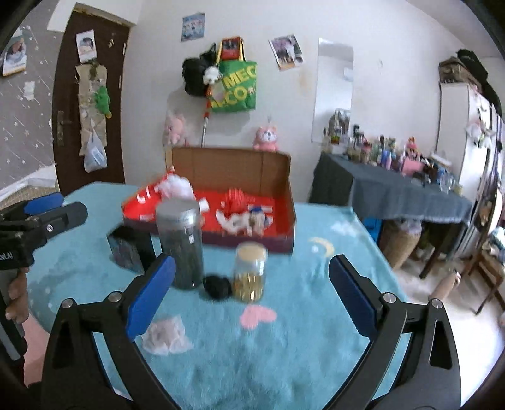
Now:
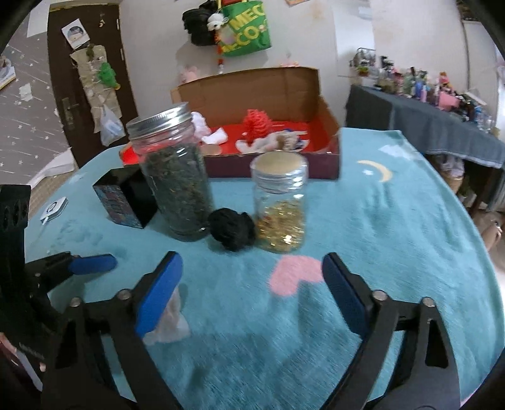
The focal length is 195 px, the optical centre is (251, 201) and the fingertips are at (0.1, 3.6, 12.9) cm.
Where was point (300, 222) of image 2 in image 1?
[261, 285]
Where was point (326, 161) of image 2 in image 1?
[283, 243]
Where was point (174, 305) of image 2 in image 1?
[180, 331]
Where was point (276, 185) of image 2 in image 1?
[248, 266]
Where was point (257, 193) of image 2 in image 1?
[235, 266]
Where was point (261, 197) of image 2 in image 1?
[237, 268]
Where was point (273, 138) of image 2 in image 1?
[246, 219]
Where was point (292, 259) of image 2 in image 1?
[254, 307]
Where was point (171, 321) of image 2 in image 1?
[179, 340]
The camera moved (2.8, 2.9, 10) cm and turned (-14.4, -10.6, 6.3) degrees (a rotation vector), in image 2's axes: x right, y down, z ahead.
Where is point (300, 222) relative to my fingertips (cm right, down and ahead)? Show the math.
Match in image 1: (261, 285)
Lens distortion: small
Without the rotation = (261, 285) rotated by (14.4, 10.6, -6.3) degrees = (302, 230)
Shift in y = 230 − 222 = 8 px, too small to triangulate
Depth by eye ≈ 15.6 cm
Right of the camera ≈ 4.1 cm
Down from the camera ≈ 1.7 cm
Offset = (right, down, depth) − fingertips = (4.1, 1.7, 15.6) − (0.1, 3.6, 12.9) = (4.0, -1.9, 2.7) cm
Between the fingers? no
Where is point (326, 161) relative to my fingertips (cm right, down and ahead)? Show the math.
Match in image 1: (283, 243)
Lens distortion: too large to triangulate
Depth by eye ≈ 22.0 cm
Right of the camera ≈ 9.1 cm
Down from the camera ≈ -4.8 cm
Offset = (right, down, depth) − fingertips = (9.1, -4.8, 22.0) − (0.1, 3.6, 12.9) = (9.0, -8.4, 9.1) cm
Between the fingers? no
